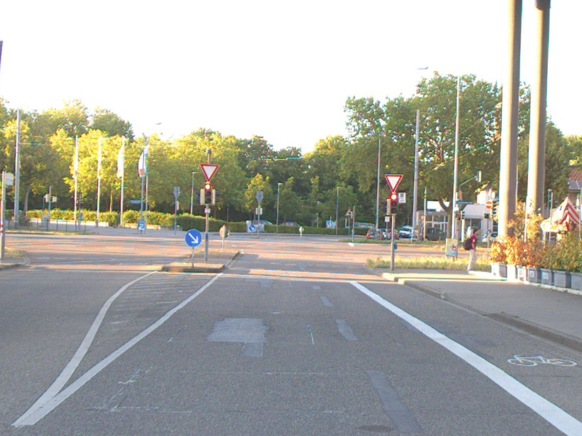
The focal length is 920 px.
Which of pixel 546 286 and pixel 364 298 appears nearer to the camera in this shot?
pixel 364 298

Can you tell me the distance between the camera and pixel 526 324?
48.5ft

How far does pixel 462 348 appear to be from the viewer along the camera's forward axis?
38.9 ft

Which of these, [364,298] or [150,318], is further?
[364,298]

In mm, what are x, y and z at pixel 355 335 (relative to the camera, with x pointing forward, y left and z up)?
(13541, -957, -1657)

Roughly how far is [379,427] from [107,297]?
1361cm

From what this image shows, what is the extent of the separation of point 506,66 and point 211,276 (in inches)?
537

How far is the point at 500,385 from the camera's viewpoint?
9.08m

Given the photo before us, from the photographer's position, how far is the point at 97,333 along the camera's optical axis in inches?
520

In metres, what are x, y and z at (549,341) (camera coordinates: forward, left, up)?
(12.88, -3.65, -1.68)

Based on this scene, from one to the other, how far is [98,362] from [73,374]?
0.83m

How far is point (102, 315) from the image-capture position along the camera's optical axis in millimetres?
16079

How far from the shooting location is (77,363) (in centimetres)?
1022

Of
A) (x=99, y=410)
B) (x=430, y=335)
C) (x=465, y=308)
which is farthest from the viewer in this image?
(x=465, y=308)

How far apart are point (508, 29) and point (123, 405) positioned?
28.8 meters

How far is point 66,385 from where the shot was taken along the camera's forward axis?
883 cm

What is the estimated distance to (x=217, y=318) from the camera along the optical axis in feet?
52.3

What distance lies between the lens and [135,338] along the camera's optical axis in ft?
41.6

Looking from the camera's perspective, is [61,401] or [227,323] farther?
[227,323]

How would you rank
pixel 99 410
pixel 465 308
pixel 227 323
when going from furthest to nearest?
1. pixel 465 308
2. pixel 227 323
3. pixel 99 410

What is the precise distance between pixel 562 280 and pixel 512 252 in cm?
486

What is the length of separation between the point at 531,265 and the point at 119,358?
2013 cm

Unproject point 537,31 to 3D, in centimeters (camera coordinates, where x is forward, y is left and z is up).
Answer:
(3538, -956, 689)
